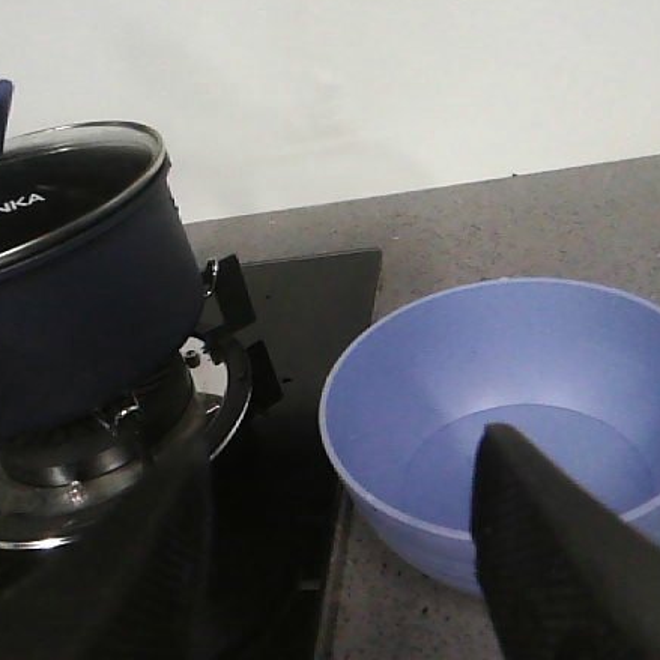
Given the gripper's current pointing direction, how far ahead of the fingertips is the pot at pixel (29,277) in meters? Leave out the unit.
0.184
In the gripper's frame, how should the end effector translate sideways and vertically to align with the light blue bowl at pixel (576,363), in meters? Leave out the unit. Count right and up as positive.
0.113, -0.088
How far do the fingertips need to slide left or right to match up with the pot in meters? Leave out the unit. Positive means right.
-0.125
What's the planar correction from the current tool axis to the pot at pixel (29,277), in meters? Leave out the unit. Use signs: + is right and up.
-0.125, -0.032
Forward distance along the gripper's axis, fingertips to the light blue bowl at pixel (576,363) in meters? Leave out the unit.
0.215
